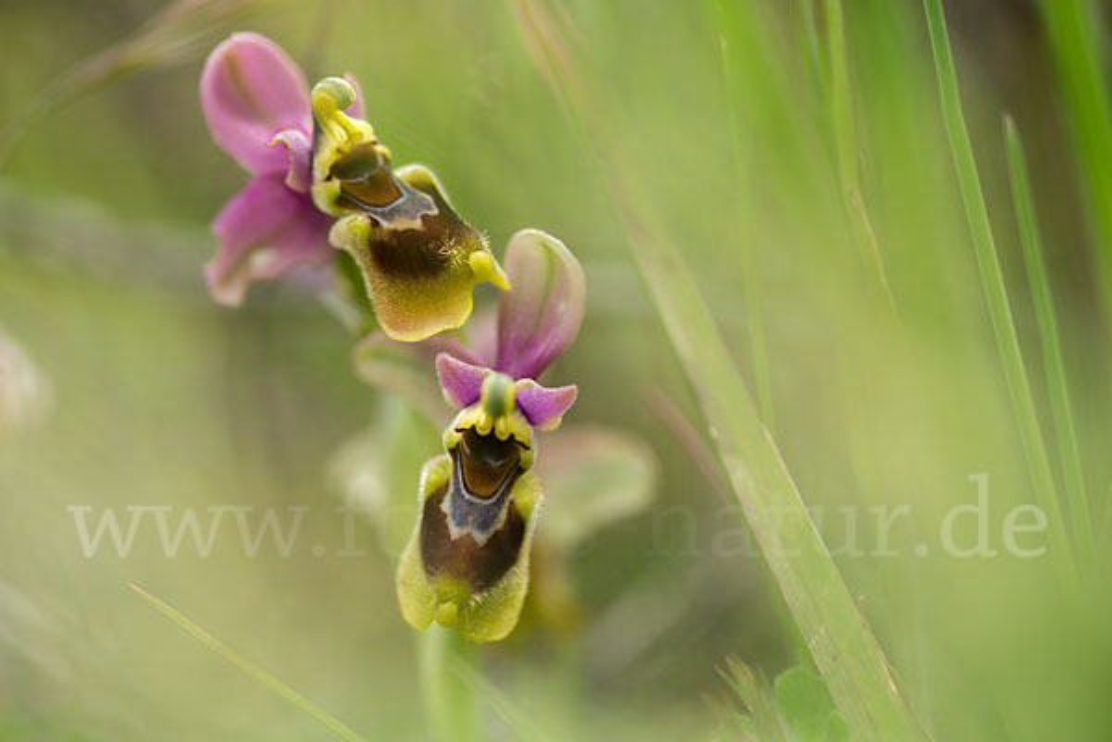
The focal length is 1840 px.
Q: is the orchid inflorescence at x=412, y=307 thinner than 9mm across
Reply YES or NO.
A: NO
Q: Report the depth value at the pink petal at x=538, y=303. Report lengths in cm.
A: 11.7cm
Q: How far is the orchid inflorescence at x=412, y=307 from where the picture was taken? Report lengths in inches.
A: 4.4in
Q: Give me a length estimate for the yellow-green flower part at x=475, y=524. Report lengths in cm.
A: 1.5cm
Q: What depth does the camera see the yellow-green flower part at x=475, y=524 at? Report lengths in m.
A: 0.111m
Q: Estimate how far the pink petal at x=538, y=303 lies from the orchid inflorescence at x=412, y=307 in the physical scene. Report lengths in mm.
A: 9mm
